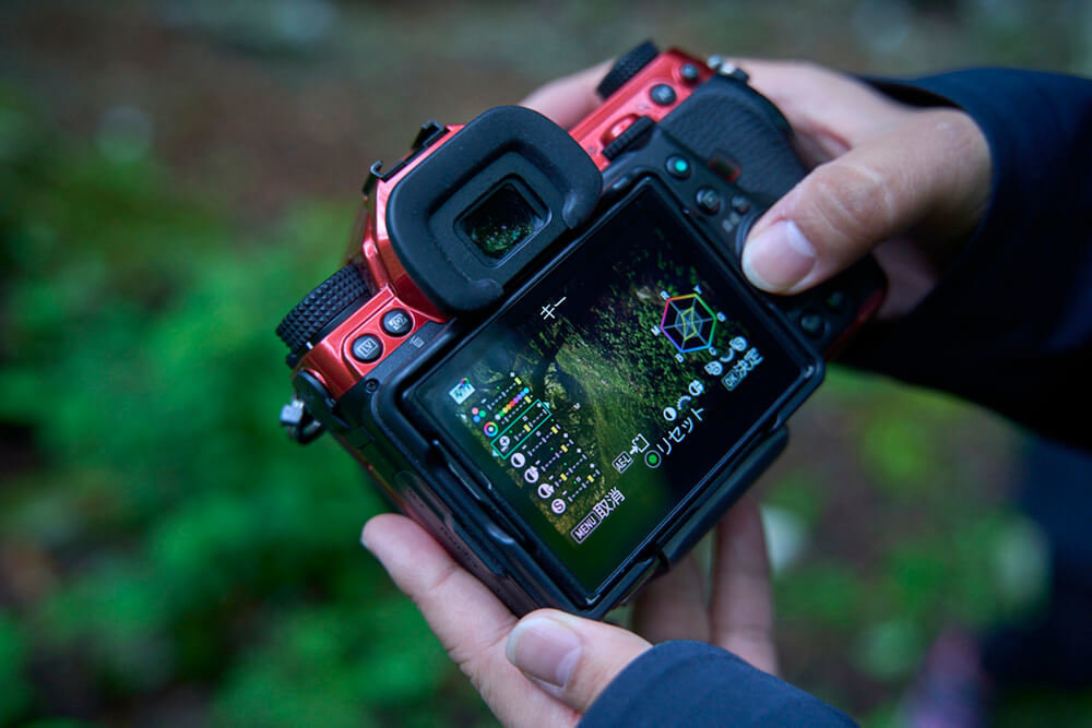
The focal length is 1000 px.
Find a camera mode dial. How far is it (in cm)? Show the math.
Position in the image: (323, 307)
Edge pixels: (282, 341), (363, 274)
Apparent size = sqrt((363 - 282)^2 + (341 - 274)^2) = 105 px
Actual size: about 2.3 cm
Depth = focal length * actual size / apparent size = 1000 * 2.3 / 105 = 21.9 cm
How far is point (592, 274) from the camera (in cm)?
22.3
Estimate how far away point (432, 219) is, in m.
0.21
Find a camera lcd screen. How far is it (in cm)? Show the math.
Position in the image: (613, 388)
Edge pixels: (505, 499), (724, 276)
Apparent size = sqrt((724 - 505)^2 + (499 - 276)^2) = 313 px
Actual size: about 6.9 cm
Depth = focal length * actual size / apparent size = 1000 * 6.9 / 313 = 22.0 cm
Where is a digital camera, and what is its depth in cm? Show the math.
Position in the image: (570, 332)
Edge pixels: (404, 511), (780, 114)
Apparent size = sqrt((780 - 404)^2 + (511 - 114)^2) = 547 px
Actual size: about 12.1 cm
Depth = focal length * actual size / apparent size = 1000 * 12.1 / 547 = 22.1 cm
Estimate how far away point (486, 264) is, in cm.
21.7
